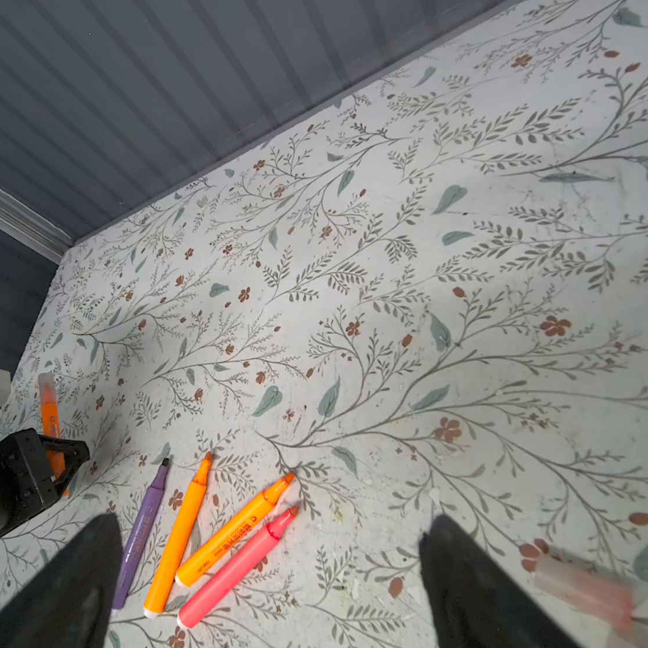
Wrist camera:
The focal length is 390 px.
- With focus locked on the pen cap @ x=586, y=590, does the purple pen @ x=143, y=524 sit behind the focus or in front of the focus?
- behind the focus
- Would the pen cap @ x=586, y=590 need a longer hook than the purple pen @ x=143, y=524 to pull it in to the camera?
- no
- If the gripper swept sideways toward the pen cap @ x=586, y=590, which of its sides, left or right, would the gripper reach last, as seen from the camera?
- right
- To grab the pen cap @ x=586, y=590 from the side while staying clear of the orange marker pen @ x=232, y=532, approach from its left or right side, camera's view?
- right
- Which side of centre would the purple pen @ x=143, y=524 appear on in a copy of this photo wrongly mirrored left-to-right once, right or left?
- right
